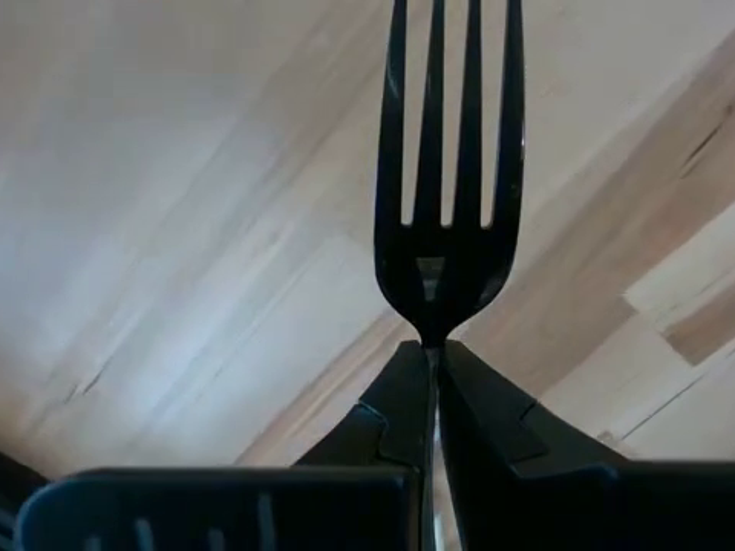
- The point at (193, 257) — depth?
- approx. 17.1cm
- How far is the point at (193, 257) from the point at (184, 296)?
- approx. 1.5cm
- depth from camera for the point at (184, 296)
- approx. 17.7cm
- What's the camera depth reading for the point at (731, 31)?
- approx. 13.4cm
